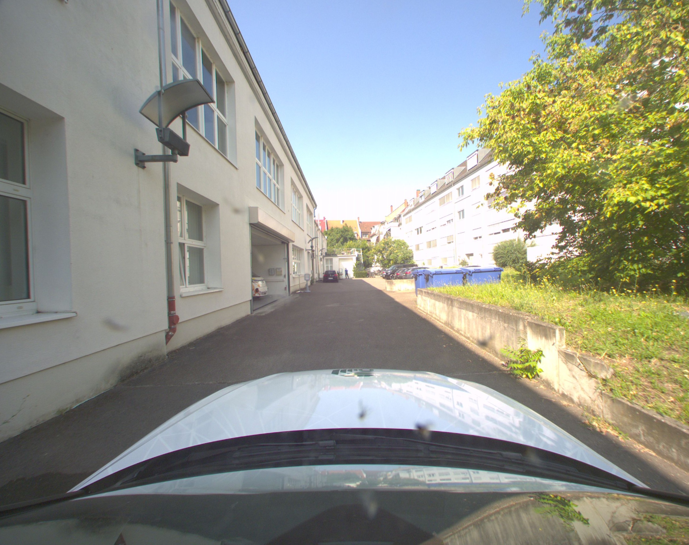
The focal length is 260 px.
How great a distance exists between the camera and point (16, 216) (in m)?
2.97

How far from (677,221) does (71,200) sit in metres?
8.71

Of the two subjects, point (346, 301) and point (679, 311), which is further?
point (346, 301)

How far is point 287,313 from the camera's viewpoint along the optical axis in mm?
9730

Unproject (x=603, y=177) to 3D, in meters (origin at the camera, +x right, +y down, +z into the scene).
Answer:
(3.89, -1.41, 3.94)

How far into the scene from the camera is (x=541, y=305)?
398 cm

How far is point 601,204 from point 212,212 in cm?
793

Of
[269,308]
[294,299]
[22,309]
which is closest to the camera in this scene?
[22,309]

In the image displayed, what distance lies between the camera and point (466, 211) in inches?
1308

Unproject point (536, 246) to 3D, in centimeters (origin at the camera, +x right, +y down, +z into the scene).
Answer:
(1138, -146, 1566)

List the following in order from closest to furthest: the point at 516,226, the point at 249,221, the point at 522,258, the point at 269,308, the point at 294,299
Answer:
the point at 516,226
the point at 249,221
the point at 269,308
the point at 294,299
the point at 522,258

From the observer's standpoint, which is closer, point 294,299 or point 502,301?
point 502,301

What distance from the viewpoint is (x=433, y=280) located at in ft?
29.5

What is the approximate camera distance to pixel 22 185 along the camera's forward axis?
10.3 ft

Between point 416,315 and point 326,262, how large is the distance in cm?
3832

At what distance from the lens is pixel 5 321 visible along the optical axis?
8.88 ft

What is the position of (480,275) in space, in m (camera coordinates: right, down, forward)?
(4.60, 0.15, 9.04)

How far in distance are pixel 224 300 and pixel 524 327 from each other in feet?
22.3

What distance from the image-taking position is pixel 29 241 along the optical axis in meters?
3.14

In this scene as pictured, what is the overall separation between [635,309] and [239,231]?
29.5ft

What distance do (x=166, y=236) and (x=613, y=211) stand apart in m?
6.92

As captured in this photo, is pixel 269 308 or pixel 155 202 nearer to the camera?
pixel 155 202

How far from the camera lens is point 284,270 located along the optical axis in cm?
1542
